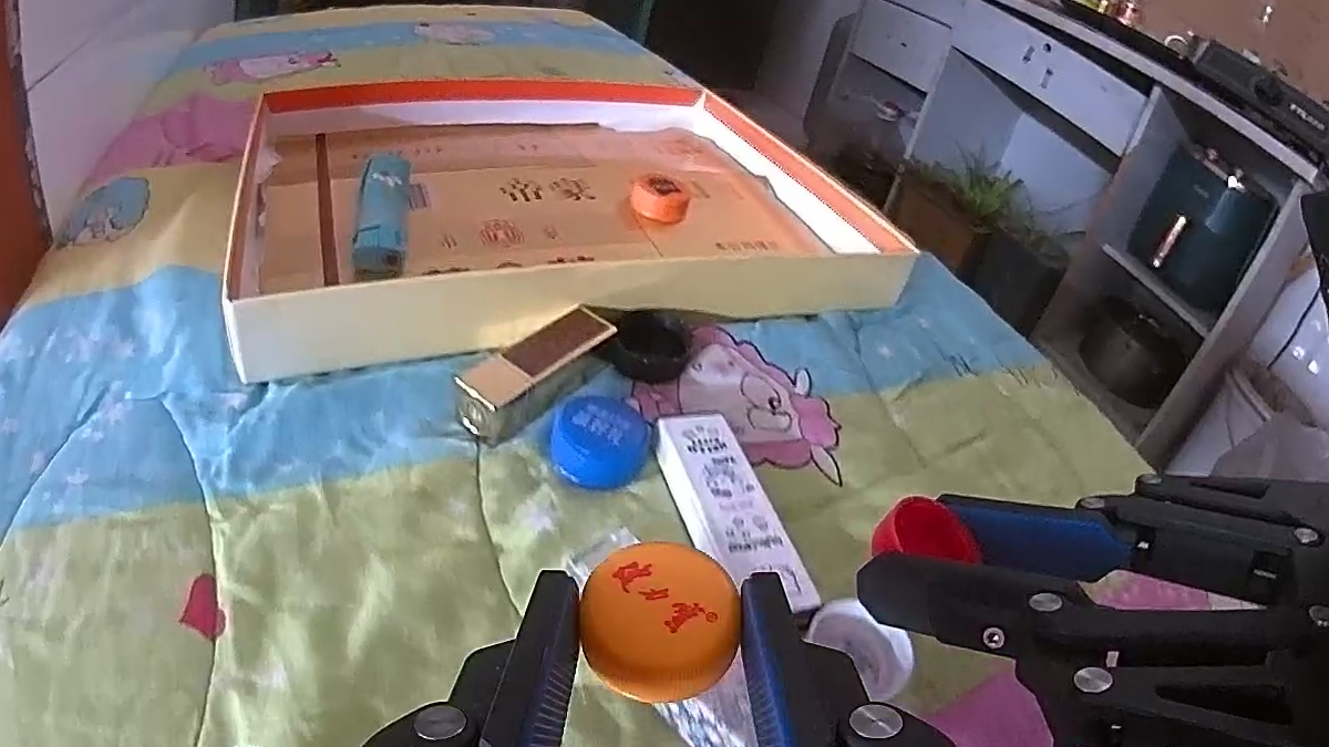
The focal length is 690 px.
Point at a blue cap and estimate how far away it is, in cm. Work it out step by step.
Position in the image: (600, 439)
Edge pixels: (547, 442), (649, 442)
Apparent span = 649 - 547 = 102 px
Real span: about 3.1 cm
Depth = focal length * real span / apparent span = 690 * 3.1 / 102 = 21.0 cm
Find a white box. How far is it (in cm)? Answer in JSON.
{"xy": [733, 509], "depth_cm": 19.5}
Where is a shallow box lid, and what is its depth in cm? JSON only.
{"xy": [604, 287], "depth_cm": 24.1}
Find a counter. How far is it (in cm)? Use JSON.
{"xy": [1099, 78], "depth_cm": 96.7}
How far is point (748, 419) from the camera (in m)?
0.242
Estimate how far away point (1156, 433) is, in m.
1.049
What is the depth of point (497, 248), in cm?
28.5
